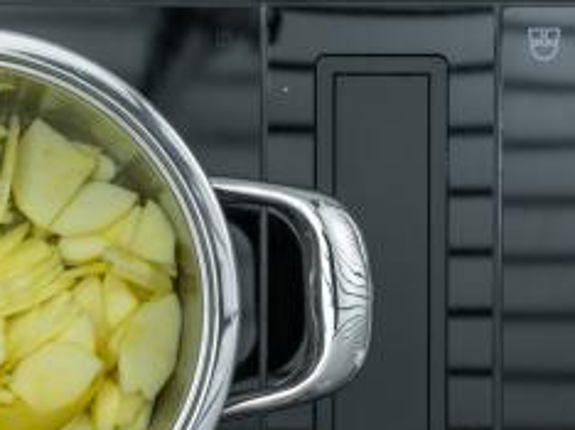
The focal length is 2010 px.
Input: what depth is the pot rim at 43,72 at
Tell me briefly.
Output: Around 879 mm.
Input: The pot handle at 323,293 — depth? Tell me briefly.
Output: Close to 890 mm.
